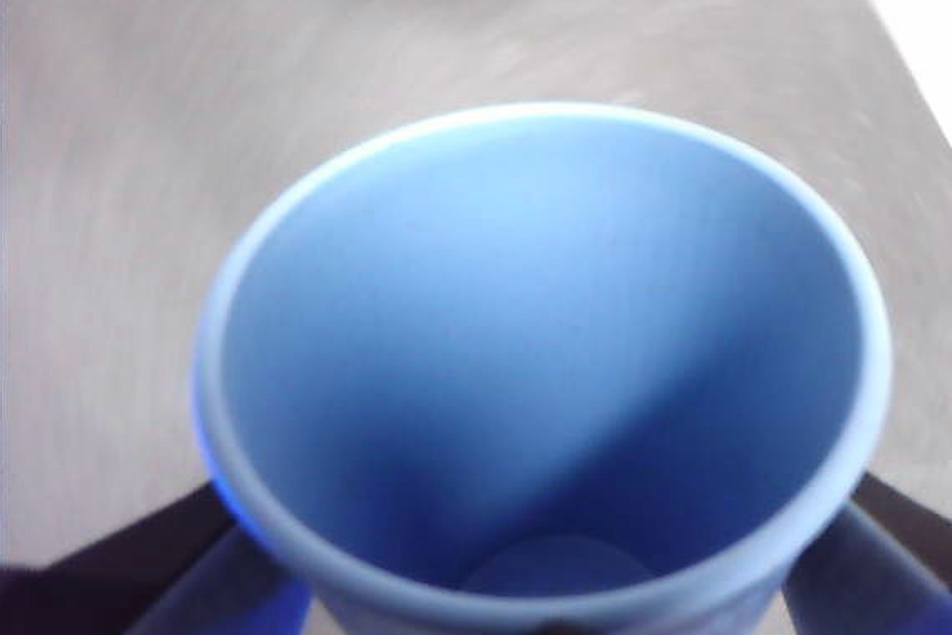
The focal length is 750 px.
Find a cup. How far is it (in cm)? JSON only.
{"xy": [544, 388], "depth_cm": 13.9}
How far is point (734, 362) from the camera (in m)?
0.113
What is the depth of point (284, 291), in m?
0.095
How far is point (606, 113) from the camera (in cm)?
10.6
